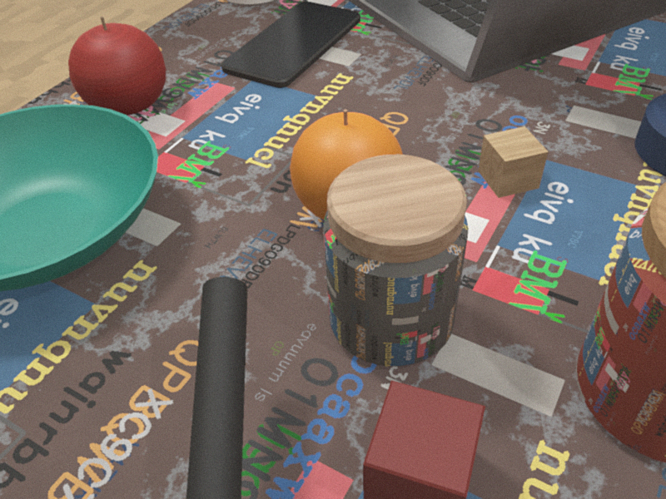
Compare the depth of the jar near (395, 258) and the cube near (512, 161); which is closer to the camera?
The jar sits closer.

Could you estimate how far the phone near (290, 44) is from the camera?
Somewhere near 59.3 centimetres.

At what distance from the camera does the spot at pixel (432, 82) appear?
That's 55.0 centimetres.

Give me the direct distance from the cube near (512, 161) to the jar near (395, 258).
Roughly 17.7 centimetres.

